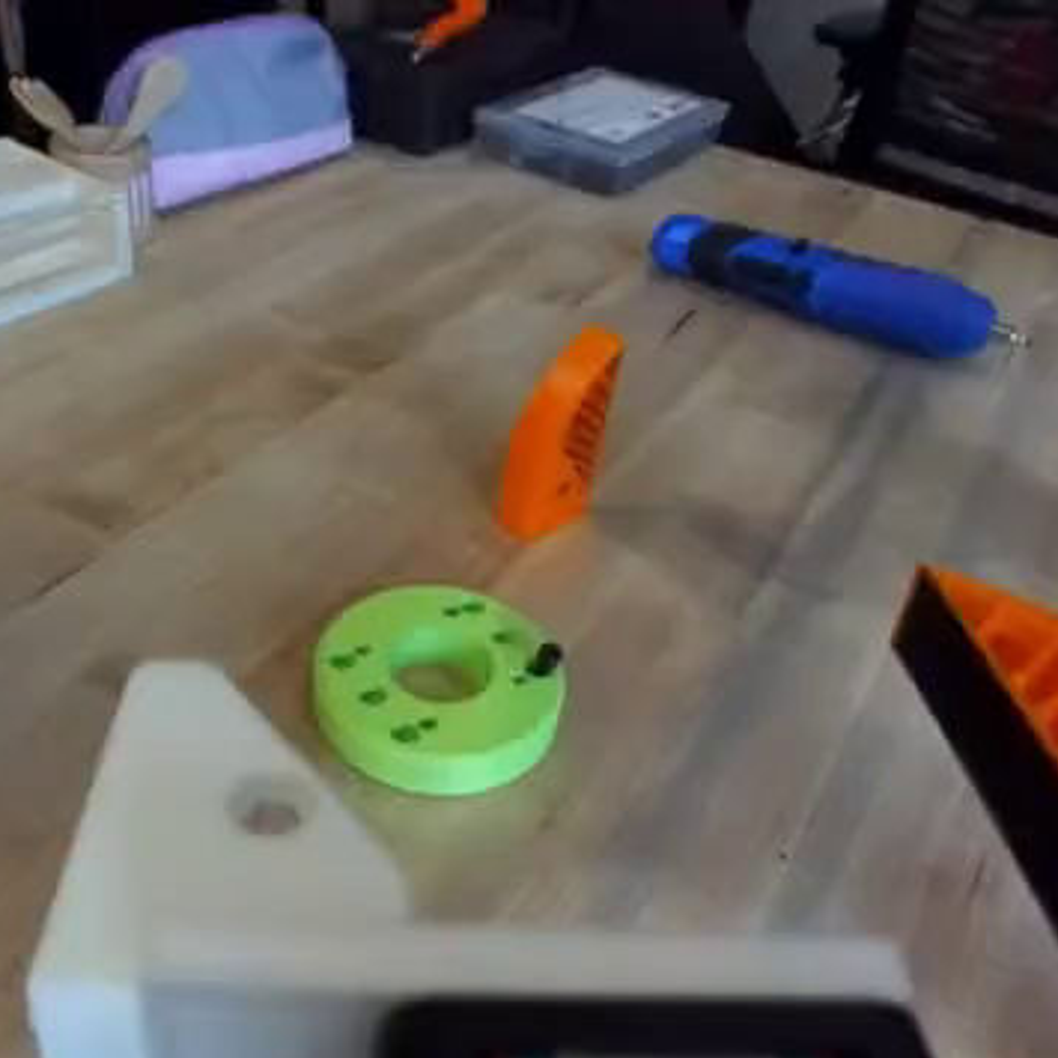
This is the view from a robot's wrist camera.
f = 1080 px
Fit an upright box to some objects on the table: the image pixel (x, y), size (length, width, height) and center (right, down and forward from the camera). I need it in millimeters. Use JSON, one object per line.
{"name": "lime green plastic ring", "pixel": [511, 675], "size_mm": [85, 77, 22], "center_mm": [-33, 58, 379]}

